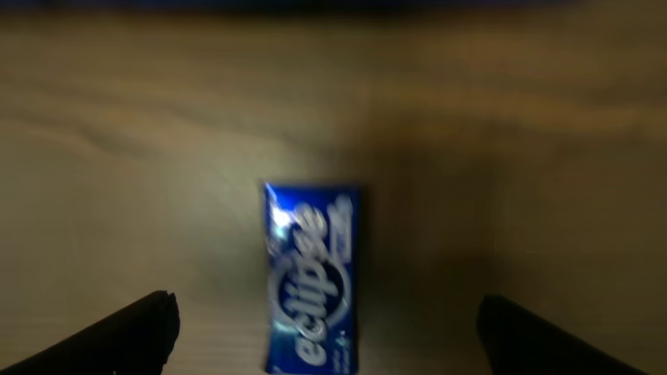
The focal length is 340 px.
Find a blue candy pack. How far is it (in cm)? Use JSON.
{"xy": [311, 214], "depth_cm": 13.0}
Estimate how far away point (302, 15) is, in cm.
15.3
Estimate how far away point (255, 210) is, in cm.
15.6
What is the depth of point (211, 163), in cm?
15.6
